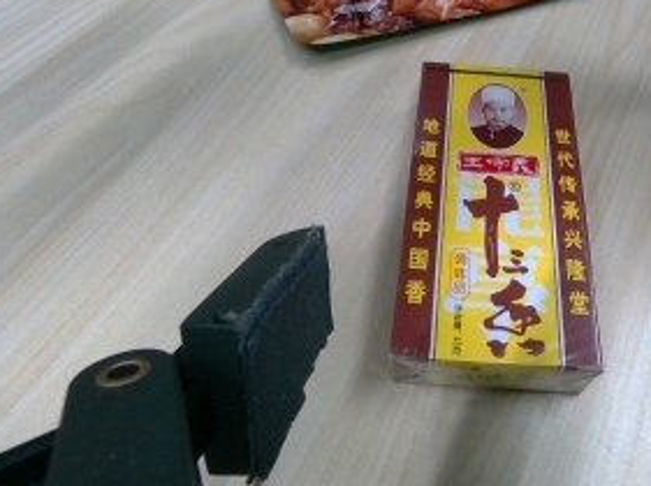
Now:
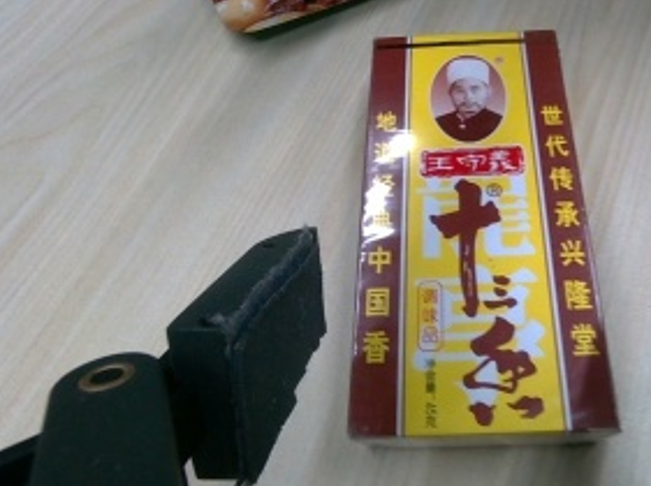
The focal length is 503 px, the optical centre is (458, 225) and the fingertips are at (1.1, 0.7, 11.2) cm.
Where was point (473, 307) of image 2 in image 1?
[494, 270]
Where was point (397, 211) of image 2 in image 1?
[437, 193]
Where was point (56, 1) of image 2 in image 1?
out of view
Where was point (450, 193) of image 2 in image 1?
[480, 184]
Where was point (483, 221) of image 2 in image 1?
[504, 208]
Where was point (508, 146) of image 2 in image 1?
[527, 156]
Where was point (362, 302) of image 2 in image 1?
[406, 257]
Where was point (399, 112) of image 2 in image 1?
[442, 120]
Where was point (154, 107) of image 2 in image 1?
[225, 94]
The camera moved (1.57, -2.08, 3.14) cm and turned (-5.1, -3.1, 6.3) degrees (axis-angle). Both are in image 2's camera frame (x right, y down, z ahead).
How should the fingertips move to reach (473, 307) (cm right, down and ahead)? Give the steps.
Match in image 1: (494, 270)
Lens distortion: small
Corrected for the turn = (494, 270) rotated by (5.1, 3.1, -6.3) degrees = (524, 220)
Shift in y = 220 - 307 = -87 px
Pixels from centre = 220 - 225 = -5 px
Depth = (focal length × move down - pixels from centre × move ahead) / shift = (503 × (-2.08) - (-5) × 3.14) / (-87) = (-1046.24 - (-15.7)) / (-87) = -1030.54 / (-87) = 11.8 cm
Right of the camera = (x - centre x) × depth / focal length = (473 - 458) × 11.8 / 503 = 0.4 cm
Down from the camera = (y - centre y) × depth / focal length = (307 - 225) × 11.8 / 503 = 1.9 cm
From the fingertips = (right, down, depth) - fingertips = (0.4, 1.9, 11.8) - (1.1, 0.7, 11.2) = (-0.7, 1.2, 0.6) cm
Between the fingers? maybe
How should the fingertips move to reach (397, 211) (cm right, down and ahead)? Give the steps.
Match in image 1: (437, 193)
Lens distortion: small
Corrected for the turn = (437, 193) rotated by (5.1, 3.1, -6.3) degrees = (458, 149)
Shift in y = 149 - 211 = -62 px
Pixels from centre = 149 - 225 = -76 px
Depth = (focal length × move down - pixels from centre × move ahead) / shift = (503 × (-2.08) - (-76) × 3.14) / (-62) = (-1046.24 - (-238.64)) / (-62) = -807.6 / (-62) = 13.0 cm
Right of the camera = (x - centre x) × depth / focal length = (397 - 458) × 13.0 / 503 = -1.6 cm
Down from the camera = (y - centre y) × depth / focal length = (211 - 225) × 13.0 / 503 = -0.4 cm
From the fingertips = (right, down, depth) - fingertips = (-1.6, -0.4, 13.0) - (1.1, 0.7, 11.2) = (-2.7, -1.1, 1.8) cm
Between the fingers? no
